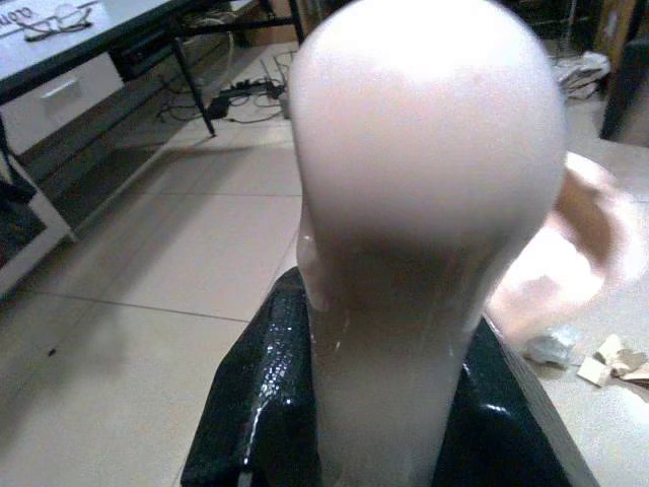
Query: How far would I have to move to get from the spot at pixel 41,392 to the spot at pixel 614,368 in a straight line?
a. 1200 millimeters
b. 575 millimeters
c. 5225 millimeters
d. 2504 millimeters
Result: a
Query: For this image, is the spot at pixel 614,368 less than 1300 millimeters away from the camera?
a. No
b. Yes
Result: b
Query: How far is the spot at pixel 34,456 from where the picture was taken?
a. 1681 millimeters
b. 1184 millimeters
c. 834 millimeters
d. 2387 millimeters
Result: c
